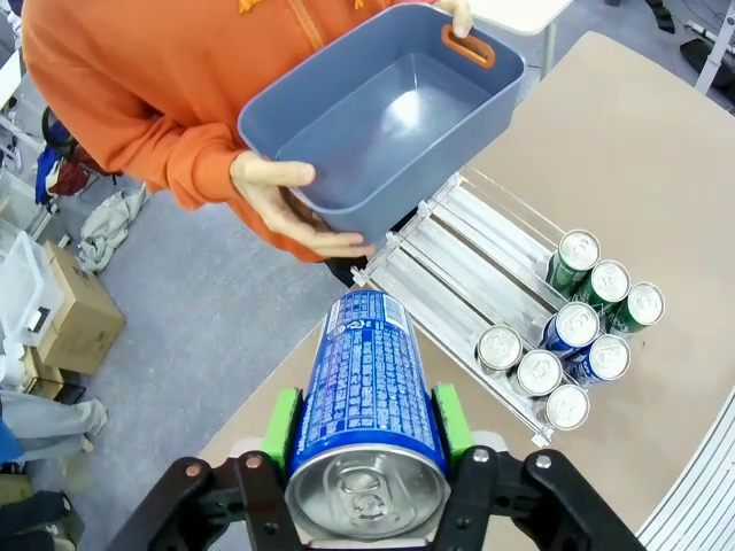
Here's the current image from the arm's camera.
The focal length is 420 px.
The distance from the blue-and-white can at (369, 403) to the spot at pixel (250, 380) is 160.0 cm.
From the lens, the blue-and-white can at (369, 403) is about 11.7 cm away.
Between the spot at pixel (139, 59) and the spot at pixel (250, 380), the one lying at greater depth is the spot at pixel (250, 380).
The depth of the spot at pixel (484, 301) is 59.3 cm.
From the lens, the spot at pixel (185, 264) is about 186.0 cm away.
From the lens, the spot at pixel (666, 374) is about 49.4 cm away.
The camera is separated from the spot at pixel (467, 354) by 57.5 cm.
